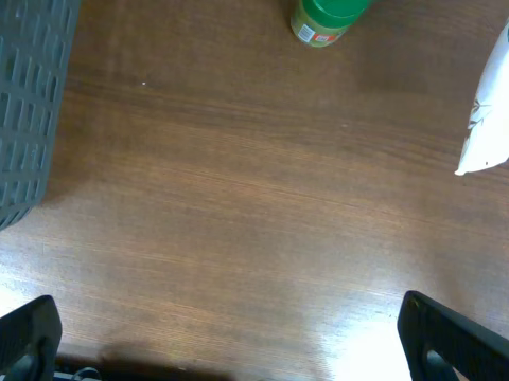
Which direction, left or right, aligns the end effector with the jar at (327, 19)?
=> That's right.
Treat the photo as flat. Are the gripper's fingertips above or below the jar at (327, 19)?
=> In the photo, the gripper's fingertips are below the jar at (327, 19).
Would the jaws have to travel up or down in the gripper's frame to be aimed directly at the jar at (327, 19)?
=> It's up in the gripper's frame.
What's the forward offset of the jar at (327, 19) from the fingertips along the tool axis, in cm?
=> 31.7 centimeters along the approach axis.
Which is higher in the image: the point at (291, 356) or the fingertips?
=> The fingertips are higher in the image.
